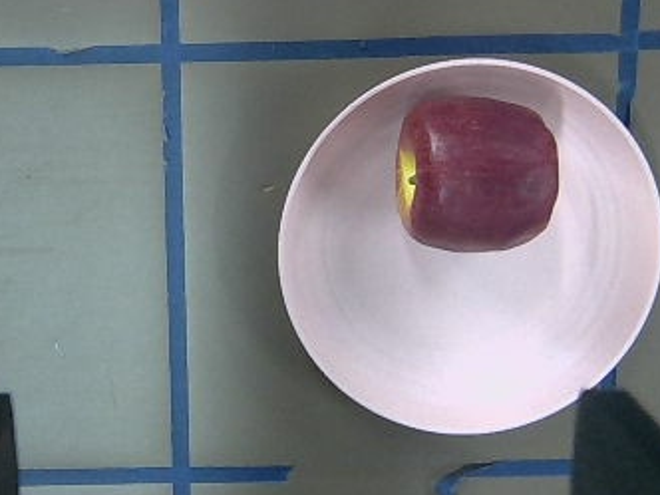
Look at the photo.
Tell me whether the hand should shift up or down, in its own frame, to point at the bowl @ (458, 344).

down

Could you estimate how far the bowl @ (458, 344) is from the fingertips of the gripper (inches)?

roughly 14.4 in

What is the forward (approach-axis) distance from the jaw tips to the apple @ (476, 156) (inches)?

roughly 10.4 in

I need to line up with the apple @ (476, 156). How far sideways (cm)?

right 9.5 cm

